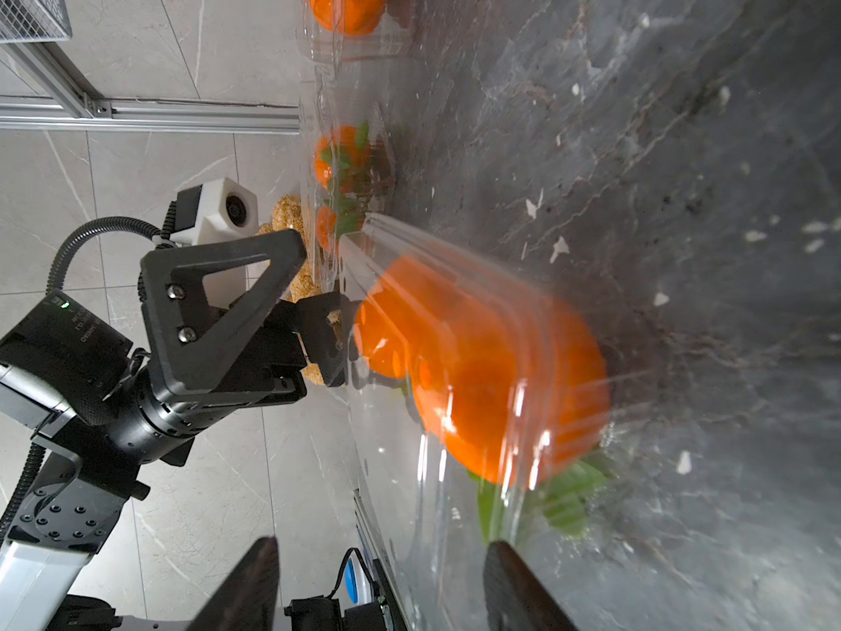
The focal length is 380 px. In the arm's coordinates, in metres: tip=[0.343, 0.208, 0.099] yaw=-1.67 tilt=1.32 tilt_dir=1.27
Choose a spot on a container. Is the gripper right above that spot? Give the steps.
Container: at (346, 29)
Spot straight below the gripper: (669, 499)
Gap right in the image ≈ -0.228 m
Gap up in the image ≈ 0.198 m
Image right, in the arm's axes = (cos(yaw), sin(yaw)) = (cos(-1.67), sin(-1.67)) = (-0.099, -0.995)
Image up, in the arm's axes = (-sin(yaw), cos(yaw)) = (0.995, -0.099)
Move = gap right × image right + gap up × image up = -0.228 × (-0.099, -0.995) + 0.198 × (0.995, -0.099) = (0.220, 0.207) m
Target = tip + move = (0.343, 0.208) + (0.220, 0.207) = (0.563, 0.415) m
Length of the move = √(0.220² + 0.207²) = 0.302 m
Lined up (within 0.02 m)? 0.302 ≥ 0.02, so no
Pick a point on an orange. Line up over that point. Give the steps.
Orange: at (343, 147)
Spot straight below the gripper: (669, 499)
Gap right in the image ≈ -0.280 m
Gap up in the image ≈ 0.138 m
Image right, in the arm's axes = (cos(yaw), sin(yaw)) = (cos(-1.67), sin(-1.67)) = (-0.099, -0.995)
Image up, in the arm's axes = (-sin(yaw), cos(yaw)) = (0.995, -0.099)
Move = gap right × image right + gap up × image up = -0.280 × (-0.099, -0.995) + 0.138 × (0.995, -0.099) = (0.165, 0.265) m
Target = tip + move = (0.343, 0.208) + (0.165, 0.265) = (0.508, 0.473) m
Length of the move = √(0.165² + 0.265²) = 0.312 m
Lined up already (within 0.02 m)? 0.312 ≥ 0.02, so no
